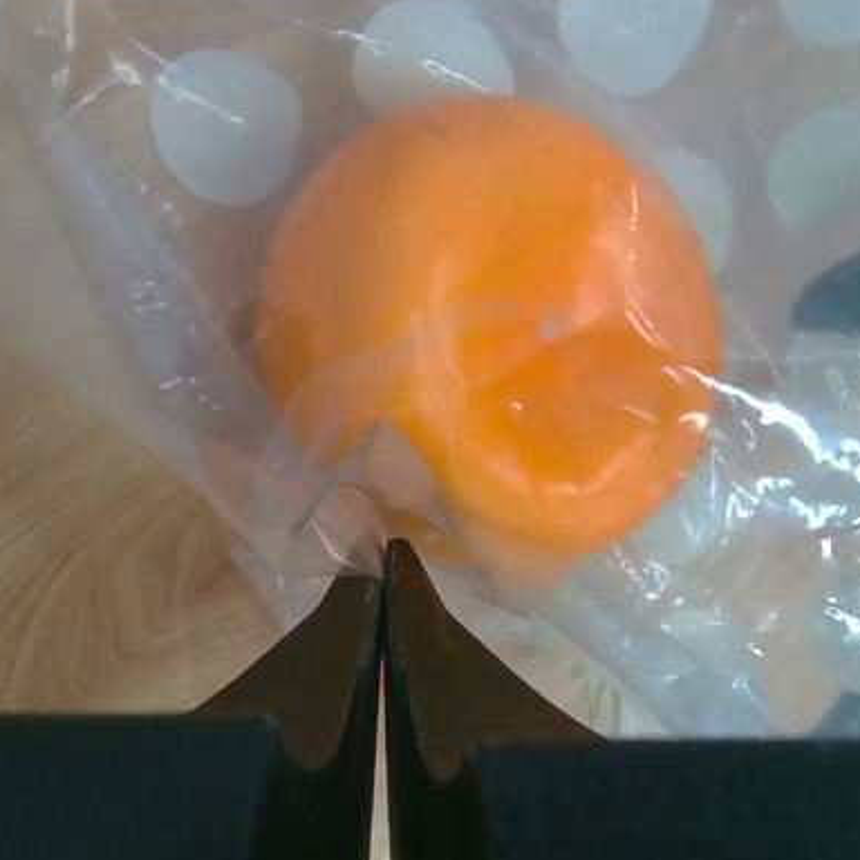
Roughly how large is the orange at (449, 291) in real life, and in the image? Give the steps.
True size ≈ 7.9 cm
Endpoints: (283, 221), (710, 402)
Apparent size = √((710 - 283)² + (402 - 221)²) = 464 px
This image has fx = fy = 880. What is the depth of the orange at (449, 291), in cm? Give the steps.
Depth = focal length × true size / apparent size = 880 × 7.9 / 464 = 15.0 cm
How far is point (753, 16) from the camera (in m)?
0.203
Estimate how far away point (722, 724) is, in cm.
23.3
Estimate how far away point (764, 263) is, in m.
0.213
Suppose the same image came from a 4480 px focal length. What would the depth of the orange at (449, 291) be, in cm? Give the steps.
Depth = focal length × true size / apparent size = 4480 × 7.9 / 464 = 76.3 cm
